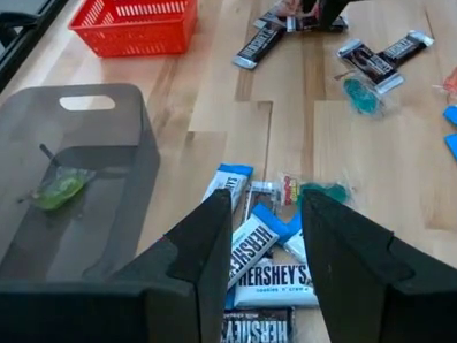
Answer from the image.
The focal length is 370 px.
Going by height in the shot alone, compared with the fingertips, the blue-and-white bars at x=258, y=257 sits lower.
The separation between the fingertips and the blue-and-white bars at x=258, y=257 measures 19 cm.
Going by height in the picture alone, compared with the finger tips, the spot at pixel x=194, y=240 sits lower.
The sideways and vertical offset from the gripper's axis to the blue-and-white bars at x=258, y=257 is 1 cm to the right and 13 cm down.
